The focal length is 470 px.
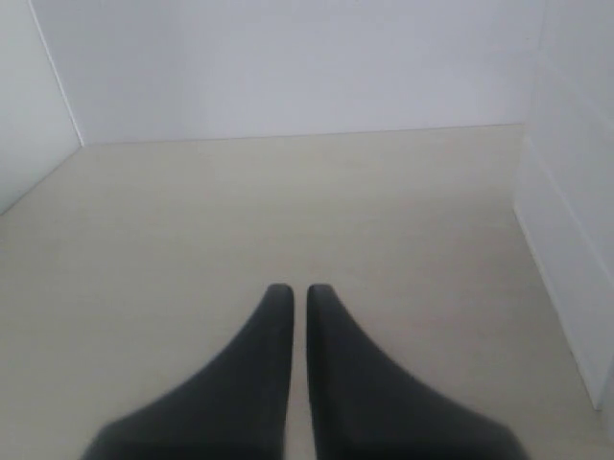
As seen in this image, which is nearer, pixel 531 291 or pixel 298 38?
pixel 531 291

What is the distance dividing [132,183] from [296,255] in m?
0.29

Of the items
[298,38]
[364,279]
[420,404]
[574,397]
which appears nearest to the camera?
[420,404]

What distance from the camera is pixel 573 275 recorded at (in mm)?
331

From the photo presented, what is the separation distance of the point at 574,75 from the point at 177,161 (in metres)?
0.50

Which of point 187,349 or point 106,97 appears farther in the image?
point 106,97

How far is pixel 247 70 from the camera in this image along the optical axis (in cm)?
66.3

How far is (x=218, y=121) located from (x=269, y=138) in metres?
0.08

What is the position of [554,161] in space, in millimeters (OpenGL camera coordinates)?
(191, 36, -364)

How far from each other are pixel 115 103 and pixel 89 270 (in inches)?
13.07

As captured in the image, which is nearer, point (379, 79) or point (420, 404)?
point (420, 404)

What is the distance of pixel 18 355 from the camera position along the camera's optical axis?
384 mm

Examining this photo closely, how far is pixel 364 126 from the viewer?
2.253 ft

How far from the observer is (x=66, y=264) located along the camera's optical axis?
1.589ft

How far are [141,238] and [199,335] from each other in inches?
6.98

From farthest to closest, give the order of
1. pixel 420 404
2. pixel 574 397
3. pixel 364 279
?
1. pixel 364 279
2. pixel 574 397
3. pixel 420 404

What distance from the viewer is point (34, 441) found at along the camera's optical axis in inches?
12.36

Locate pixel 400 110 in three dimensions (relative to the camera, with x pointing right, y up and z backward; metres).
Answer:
(0.135, 0.139, -0.670)

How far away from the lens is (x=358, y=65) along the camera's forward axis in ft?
2.11

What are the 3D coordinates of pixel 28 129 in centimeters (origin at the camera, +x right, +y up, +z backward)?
(-37.4, 10.7, -64.4)

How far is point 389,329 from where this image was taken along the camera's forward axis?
0.36m

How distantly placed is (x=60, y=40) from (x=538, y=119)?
62.3 centimetres

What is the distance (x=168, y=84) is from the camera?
2.251 ft
